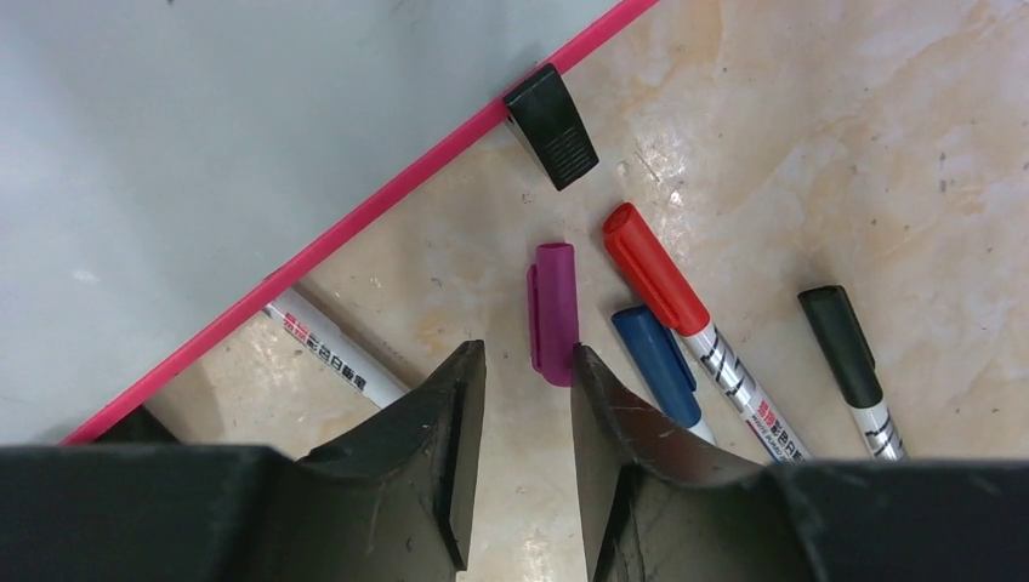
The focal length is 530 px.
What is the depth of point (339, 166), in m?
0.118
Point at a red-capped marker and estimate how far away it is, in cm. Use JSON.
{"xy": [661, 273], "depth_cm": 14.6}
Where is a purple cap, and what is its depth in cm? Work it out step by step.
Pixel: (555, 313)
Edge pixels: (549, 243), (557, 385)
Size in the image = √((557 − 549)² + (385 − 243)²) = 142 px
Actual size ≈ 4.2 cm
Distance from the camera = focal length × actual size ÷ size in the image = 530 × 4.2 ÷ 142 = 15.7 cm
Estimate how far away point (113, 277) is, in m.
0.120
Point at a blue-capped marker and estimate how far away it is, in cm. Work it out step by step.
Pixel: (657, 352)
Edge pixels: (648, 387), (687, 365)
Size in the image = √((687 − 648)² + (387 − 365)²) = 45 px
Actual size ≈ 1.4 cm
Distance from the camera = focal length × actual size ÷ size in the image = 530 × 1.4 ÷ 45 = 16.5 cm
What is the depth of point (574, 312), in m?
0.153
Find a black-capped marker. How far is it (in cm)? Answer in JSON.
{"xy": [843, 346], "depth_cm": 15.6}
